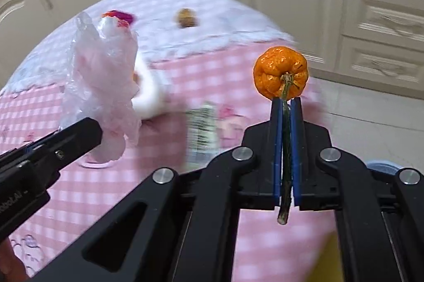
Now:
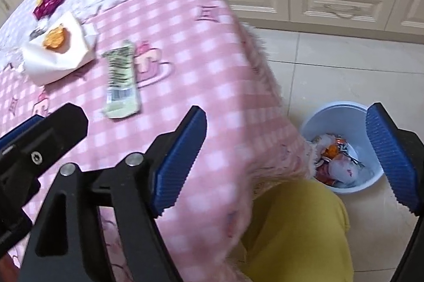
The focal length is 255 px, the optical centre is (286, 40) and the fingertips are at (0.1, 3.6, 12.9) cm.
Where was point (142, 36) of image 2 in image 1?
[224, 99]
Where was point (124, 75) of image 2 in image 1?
[206, 138]
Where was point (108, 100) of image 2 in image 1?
[189, 161]
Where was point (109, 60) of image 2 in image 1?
[189, 120]
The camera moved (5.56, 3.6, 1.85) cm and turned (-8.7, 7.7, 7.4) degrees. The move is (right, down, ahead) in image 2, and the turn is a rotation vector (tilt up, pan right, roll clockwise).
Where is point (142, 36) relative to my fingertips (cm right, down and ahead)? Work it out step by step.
Same point in image 1: (224, 99)
Lens distortion: too large to triangulate
Depth ~ 22.8 cm
Right of the camera ~ -14.5 cm
Down from the camera ~ -0.5 cm
From the fingertips = (right, down, depth) - fingertips = (-14.5, -0.5, 22.8) - (0.1, 3.6, 12.9) = (-14.6, -4.1, 9.9) cm
Between the fingers? no
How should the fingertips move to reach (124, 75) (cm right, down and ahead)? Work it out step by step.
Same point in image 1: (206, 138)
Lens distortion: too large to triangulate
Depth ~ 19.7 cm
Right of the camera ~ -14.8 cm
Down from the camera ~ 3.1 cm
From the fingertips = (right, down, depth) - fingertips = (-14.8, 3.1, 19.7) - (0.1, 3.6, 12.9) = (-14.9, -0.5, 6.8) cm
Between the fingers? no
